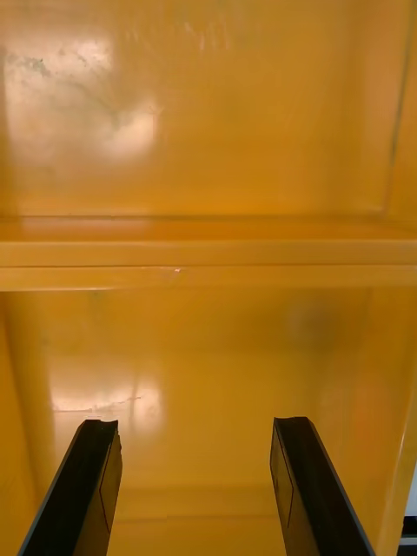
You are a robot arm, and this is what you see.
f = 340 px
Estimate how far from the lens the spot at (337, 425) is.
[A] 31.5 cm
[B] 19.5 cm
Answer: A
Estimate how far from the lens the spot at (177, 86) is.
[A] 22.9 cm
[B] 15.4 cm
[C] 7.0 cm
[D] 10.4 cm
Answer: A
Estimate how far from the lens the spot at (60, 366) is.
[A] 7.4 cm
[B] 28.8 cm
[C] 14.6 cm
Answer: B
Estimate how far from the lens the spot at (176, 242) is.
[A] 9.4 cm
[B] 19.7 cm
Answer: B
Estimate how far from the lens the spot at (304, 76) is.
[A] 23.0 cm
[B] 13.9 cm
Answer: A
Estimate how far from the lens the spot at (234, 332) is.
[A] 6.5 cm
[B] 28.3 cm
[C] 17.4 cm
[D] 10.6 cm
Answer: B
